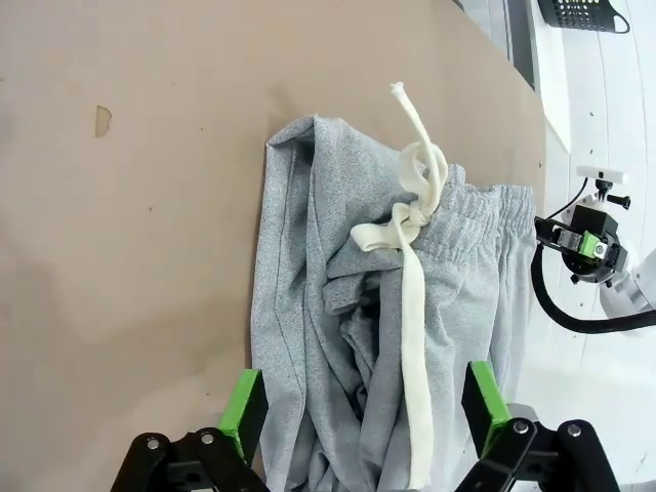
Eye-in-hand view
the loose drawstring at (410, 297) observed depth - 17 centimetres
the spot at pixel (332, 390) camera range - 21 centimetres
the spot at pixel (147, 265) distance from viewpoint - 14 centimetres
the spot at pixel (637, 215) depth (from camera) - 117 centimetres
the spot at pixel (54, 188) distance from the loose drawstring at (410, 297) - 15 centimetres
